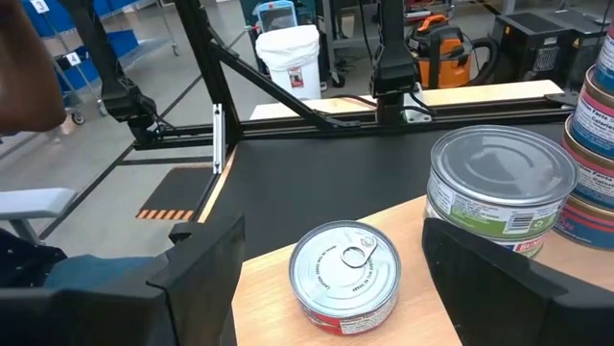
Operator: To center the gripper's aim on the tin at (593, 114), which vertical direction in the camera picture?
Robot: Up
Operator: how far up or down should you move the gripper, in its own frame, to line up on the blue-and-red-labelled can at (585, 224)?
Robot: Down: 6.4cm
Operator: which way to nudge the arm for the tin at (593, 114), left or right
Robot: Right
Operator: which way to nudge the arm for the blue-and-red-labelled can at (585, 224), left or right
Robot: Right
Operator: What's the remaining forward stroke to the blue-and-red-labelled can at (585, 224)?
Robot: Roughly 11.4cm
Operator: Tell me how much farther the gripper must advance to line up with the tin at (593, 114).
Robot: Roughly 11.1cm
